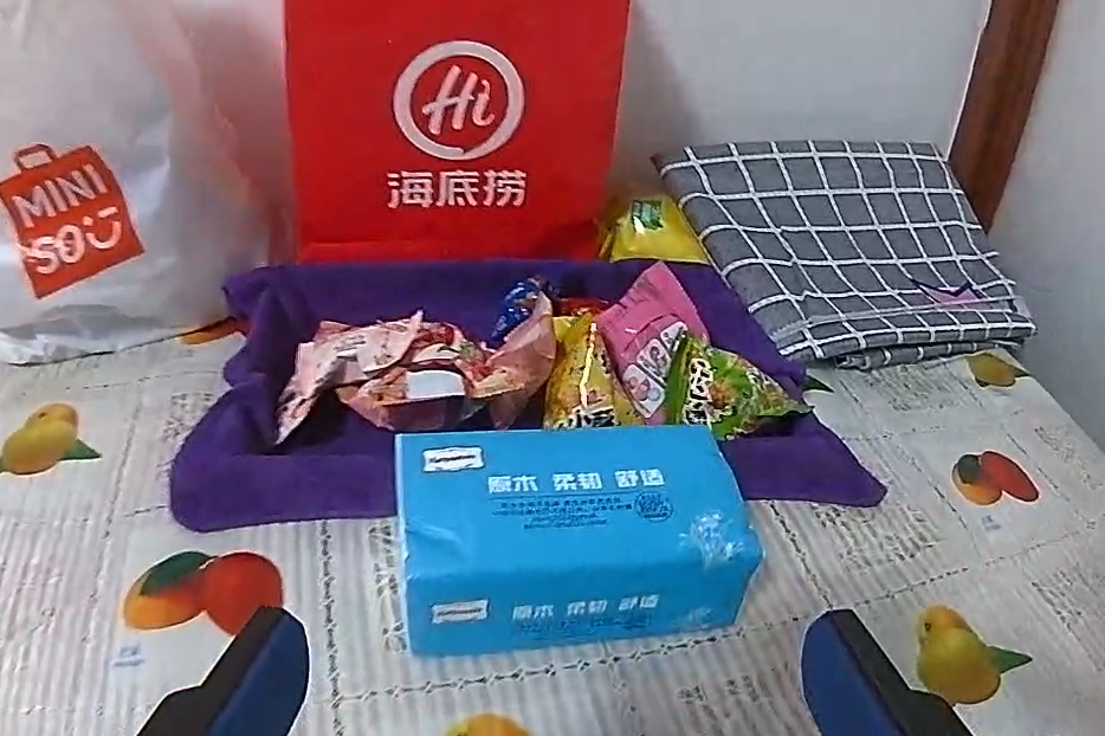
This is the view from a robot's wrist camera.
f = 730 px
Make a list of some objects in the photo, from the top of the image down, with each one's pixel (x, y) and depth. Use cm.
1. yellow snack bag: [654, 226], 56.6 cm
2. gray checkered cloth: [840, 250], 58.5 cm
3. pink snack bag: [641, 331], 42.3 cm
4. pink snack bag: [338, 354], 38.7 cm
5. yellow snack bag: [583, 388], 39.7 cm
6. green snack bag: [722, 391], 39.3 cm
7. purple towel: [228, 472], 33.7 cm
8. blue tissue pack: [510, 540], 29.3 cm

